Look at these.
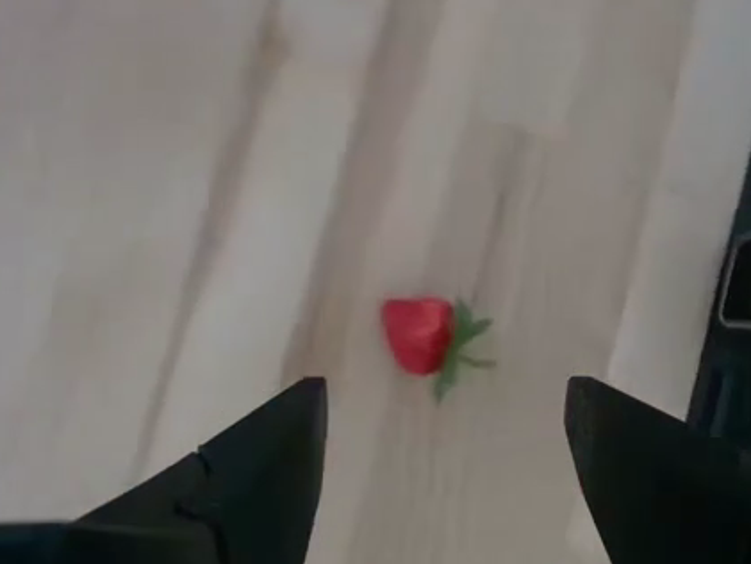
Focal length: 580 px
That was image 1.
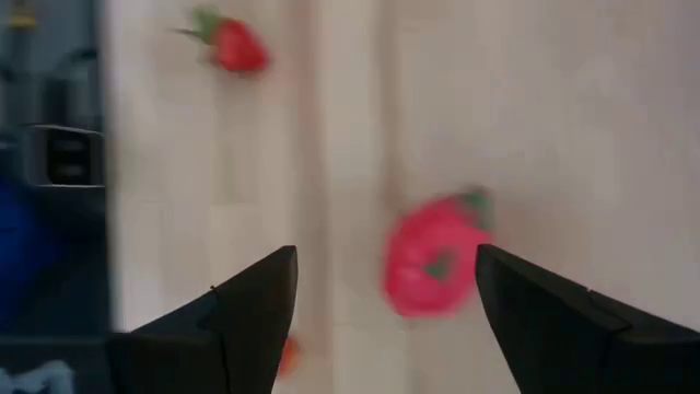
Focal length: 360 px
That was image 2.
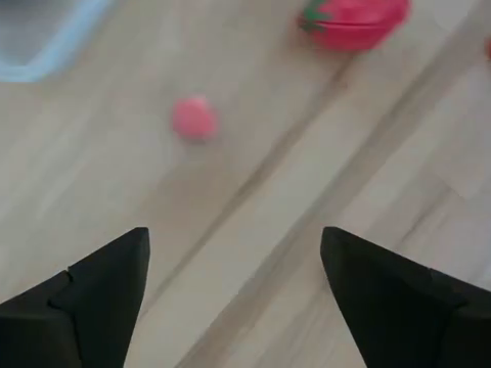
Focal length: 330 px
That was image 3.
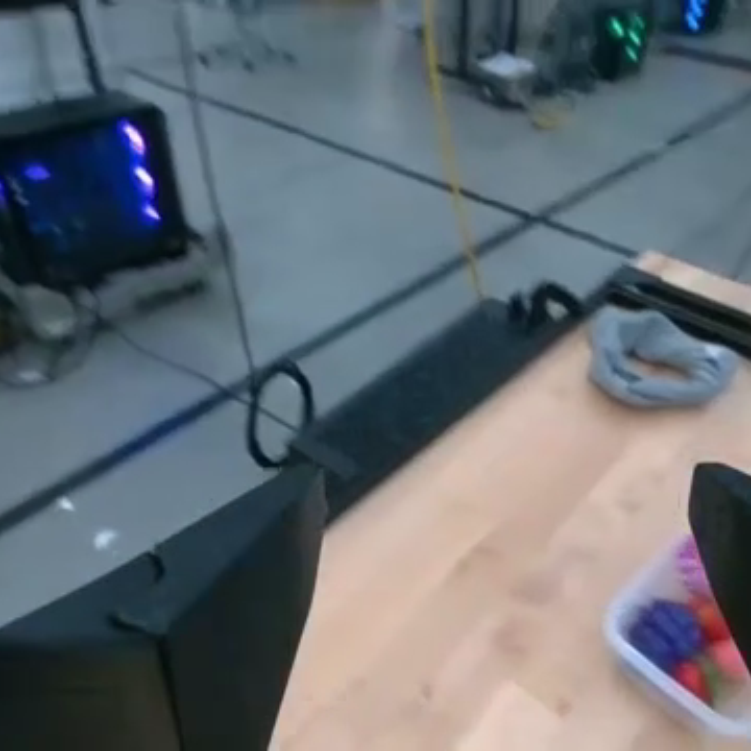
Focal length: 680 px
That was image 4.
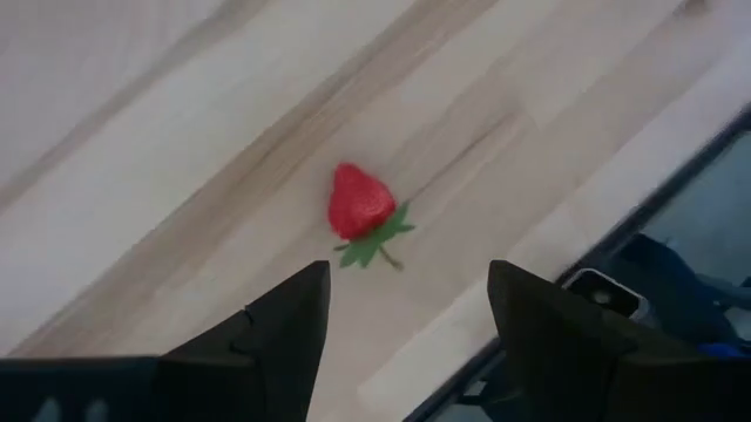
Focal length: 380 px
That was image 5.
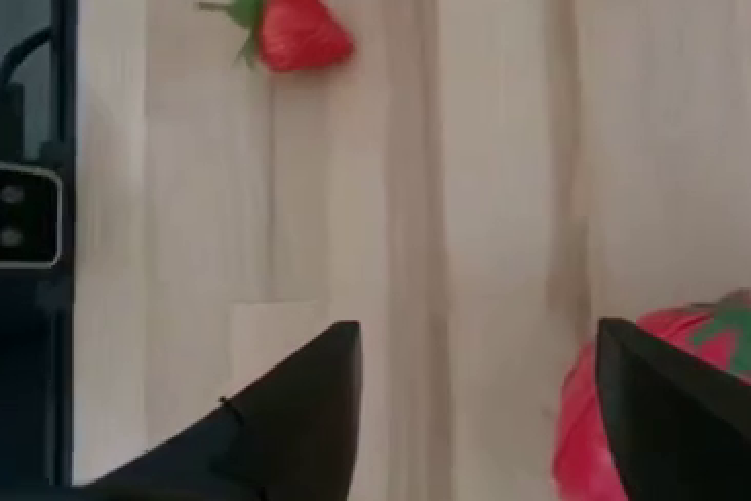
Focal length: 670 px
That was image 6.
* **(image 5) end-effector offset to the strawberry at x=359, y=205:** left: 1.8 cm; up: 0.3 cm; forward: 5.8 cm
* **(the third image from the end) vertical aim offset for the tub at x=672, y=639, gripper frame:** down: 28.8 cm
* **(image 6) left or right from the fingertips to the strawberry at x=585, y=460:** right
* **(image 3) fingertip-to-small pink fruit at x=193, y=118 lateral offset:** left: 1.9 cm
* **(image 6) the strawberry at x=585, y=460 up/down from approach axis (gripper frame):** down: 5.5 cm
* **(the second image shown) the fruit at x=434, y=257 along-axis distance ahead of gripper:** 4.2 cm
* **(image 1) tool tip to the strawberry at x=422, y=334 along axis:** 10.9 cm
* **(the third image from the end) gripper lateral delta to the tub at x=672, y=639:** right: 15.0 cm
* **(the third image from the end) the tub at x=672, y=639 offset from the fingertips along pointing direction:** 30.0 cm
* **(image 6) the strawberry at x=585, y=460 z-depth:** 16.6 cm
